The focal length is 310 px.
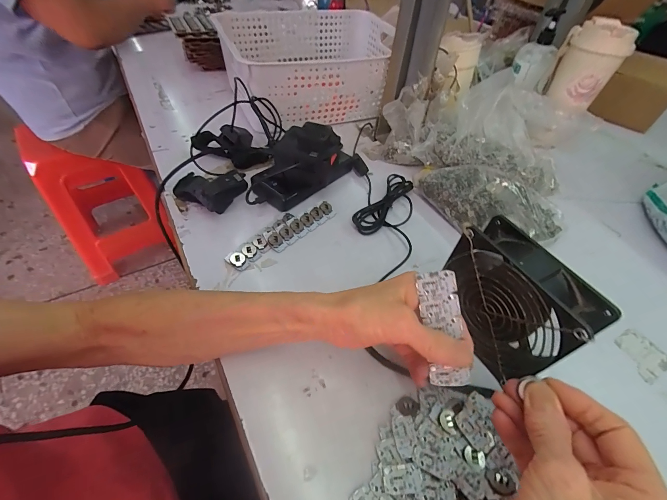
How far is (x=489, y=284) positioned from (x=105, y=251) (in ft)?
4.336

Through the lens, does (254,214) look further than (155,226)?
No

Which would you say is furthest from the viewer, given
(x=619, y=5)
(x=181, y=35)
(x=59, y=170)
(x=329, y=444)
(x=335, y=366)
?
(x=59, y=170)

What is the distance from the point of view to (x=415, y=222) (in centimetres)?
43.2

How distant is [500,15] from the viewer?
800 millimetres

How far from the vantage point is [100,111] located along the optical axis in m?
0.879

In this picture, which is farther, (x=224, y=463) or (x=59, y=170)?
(x=59, y=170)

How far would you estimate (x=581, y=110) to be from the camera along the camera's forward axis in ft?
1.820

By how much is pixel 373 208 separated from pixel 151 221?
1057 millimetres

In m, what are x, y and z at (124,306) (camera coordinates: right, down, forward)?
(-0.179, 0.048, 0.264)

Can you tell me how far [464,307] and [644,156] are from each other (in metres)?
0.638

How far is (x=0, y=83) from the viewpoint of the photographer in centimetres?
78.4

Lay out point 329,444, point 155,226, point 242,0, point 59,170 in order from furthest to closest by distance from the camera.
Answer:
point 242,0, point 155,226, point 59,170, point 329,444

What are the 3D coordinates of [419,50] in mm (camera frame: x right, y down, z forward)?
(134, -311, 482)

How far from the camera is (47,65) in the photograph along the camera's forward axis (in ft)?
2.499

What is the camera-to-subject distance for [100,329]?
0.853 ft

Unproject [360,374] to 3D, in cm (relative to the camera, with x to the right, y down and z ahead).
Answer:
(2.6, 11.8, 29.2)

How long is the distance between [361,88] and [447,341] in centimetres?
50.7

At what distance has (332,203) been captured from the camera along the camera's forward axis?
1.450 feet

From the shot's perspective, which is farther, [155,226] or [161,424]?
[155,226]

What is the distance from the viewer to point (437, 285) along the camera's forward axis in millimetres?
241

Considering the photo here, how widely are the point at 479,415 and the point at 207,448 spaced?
367 mm

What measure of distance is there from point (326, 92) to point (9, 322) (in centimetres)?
51.8
